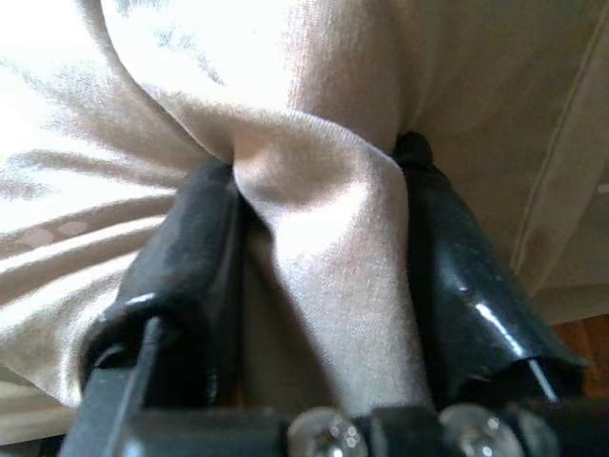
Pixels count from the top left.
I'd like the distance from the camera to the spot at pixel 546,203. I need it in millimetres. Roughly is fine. 96 mm.
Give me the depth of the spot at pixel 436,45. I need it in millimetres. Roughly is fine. 74 mm.
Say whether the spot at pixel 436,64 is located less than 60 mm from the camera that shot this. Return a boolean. False
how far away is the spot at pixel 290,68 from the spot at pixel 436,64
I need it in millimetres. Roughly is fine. 32 mm.
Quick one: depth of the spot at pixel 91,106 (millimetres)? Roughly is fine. 86 mm.
